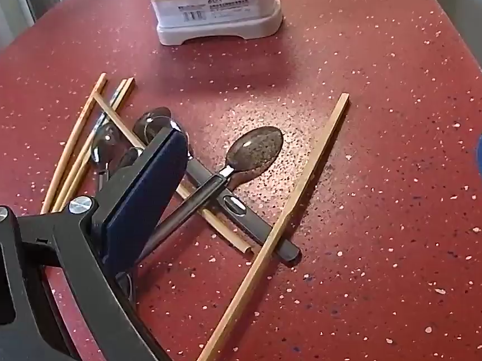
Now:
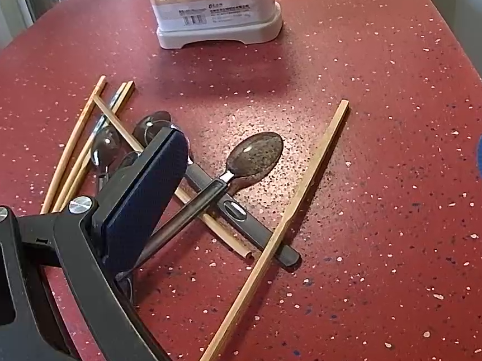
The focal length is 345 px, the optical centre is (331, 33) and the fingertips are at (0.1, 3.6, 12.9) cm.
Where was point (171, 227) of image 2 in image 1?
[171, 222]
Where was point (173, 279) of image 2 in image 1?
[173, 275]
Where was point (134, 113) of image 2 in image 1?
[134, 109]
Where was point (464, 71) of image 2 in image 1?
[466, 63]
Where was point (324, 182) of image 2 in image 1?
[324, 176]
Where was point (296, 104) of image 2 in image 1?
[296, 98]
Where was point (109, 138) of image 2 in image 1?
[109, 135]
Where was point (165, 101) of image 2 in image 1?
[165, 97]
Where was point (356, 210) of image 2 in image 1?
[357, 204]
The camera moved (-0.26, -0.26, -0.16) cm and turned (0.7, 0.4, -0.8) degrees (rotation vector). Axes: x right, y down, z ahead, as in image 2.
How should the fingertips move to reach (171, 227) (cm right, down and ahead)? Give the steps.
Same point in image 1: (171, 222)
Lens distortion: too large to triangulate
Depth by eye ~ 17.1 cm
Right of the camera ~ -9.8 cm
Down from the camera ~ 11.9 cm
From the fingertips = (right, down, depth) - fingertips = (-9.8, 11.9, 17.1) - (0.1, 3.6, 12.9) = (-9.9, 8.3, 4.2) cm
Between the fingers? no
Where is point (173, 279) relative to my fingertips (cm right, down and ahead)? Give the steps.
Same point in image 1: (173, 275)
Lens distortion: too large to triangulate
Depth by eye ~ 14.6 cm
Right of the camera ~ -9.2 cm
Down from the camera ~ 14.3 cm
From the fingertips = (right, down, depth) - fingertips = (-9.2, 14.3, 14.6) - (0.1, 3.6, 12.9) = (-9.3, 10.7, 1.7) cm
Between the fingers? no
